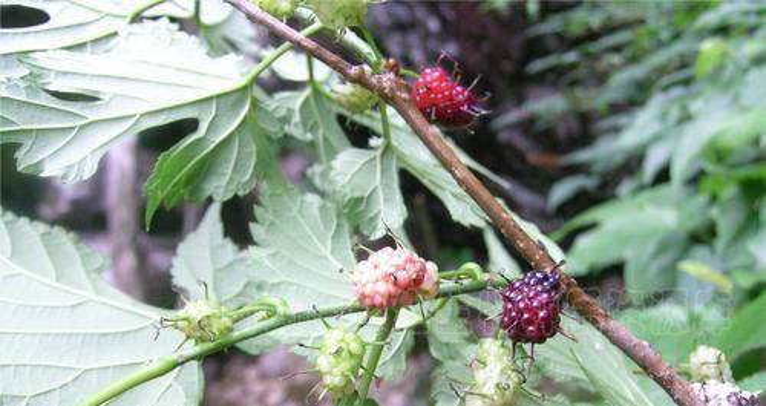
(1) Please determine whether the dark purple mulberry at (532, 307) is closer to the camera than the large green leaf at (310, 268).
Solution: yes
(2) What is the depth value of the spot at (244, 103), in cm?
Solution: 25.4 cm
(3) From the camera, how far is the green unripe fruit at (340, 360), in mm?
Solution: 212 mm
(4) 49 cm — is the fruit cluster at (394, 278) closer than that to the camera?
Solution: yes
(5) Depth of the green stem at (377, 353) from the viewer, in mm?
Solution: 215 mm
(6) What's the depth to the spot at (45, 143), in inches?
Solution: 9.1 in
